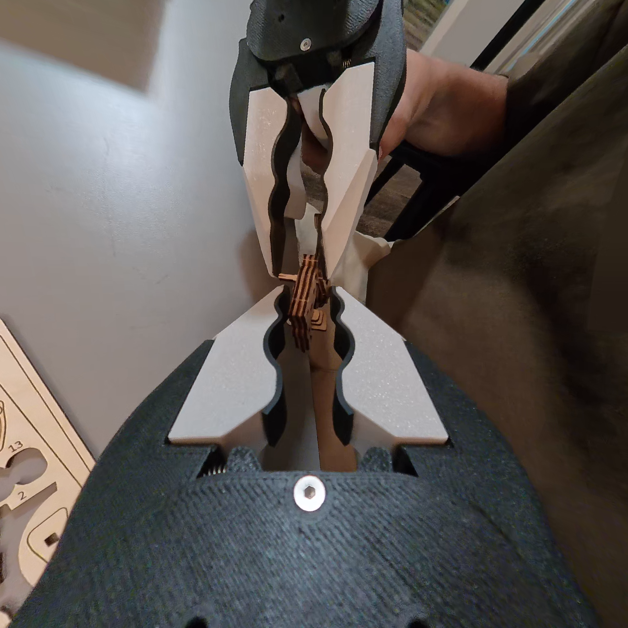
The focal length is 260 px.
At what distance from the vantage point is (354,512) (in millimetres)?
48

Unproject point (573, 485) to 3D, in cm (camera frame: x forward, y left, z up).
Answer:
(15.4, -15.1, -10.0)

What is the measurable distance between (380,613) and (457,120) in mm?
339

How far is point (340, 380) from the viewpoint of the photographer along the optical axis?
0.260 feet

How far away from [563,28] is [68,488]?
3.005 m

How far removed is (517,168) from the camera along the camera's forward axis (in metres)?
0.217

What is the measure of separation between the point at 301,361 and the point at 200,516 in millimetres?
126

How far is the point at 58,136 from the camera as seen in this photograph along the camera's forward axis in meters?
0.152

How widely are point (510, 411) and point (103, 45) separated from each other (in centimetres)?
38.7

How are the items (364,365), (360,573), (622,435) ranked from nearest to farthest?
(360,573), (364,365), (622,435)

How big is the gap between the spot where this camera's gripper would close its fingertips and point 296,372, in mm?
55

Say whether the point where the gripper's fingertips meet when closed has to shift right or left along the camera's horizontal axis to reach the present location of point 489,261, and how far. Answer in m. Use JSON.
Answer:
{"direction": "right", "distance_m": 0.149}

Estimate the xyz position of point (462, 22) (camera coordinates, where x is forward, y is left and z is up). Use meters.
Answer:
(1.938, -1.089, 2.143)

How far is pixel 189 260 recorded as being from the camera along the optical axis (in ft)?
0.531

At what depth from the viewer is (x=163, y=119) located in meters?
0.189

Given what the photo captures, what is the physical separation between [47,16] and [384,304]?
32.8cm

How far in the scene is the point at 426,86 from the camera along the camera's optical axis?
7.48 inches

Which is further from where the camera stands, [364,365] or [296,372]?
[296,372]

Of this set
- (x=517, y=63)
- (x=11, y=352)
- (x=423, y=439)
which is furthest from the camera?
(x=517, y=63)

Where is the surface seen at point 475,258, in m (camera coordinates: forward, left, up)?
(0.234, -0.143, 0.049)

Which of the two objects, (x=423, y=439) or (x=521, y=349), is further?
(x=521, y=349)

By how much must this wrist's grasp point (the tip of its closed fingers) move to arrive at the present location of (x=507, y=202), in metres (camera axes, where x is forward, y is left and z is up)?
(0.068, -0.162, 0.079)

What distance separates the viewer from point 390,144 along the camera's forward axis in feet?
0.513

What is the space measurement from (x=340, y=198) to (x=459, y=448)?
4.43 inches

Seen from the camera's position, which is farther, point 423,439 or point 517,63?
point 517,63

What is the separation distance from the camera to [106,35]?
0.191 meters

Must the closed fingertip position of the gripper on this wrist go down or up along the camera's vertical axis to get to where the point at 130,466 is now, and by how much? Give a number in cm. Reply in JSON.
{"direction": "down", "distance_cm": 4.8}
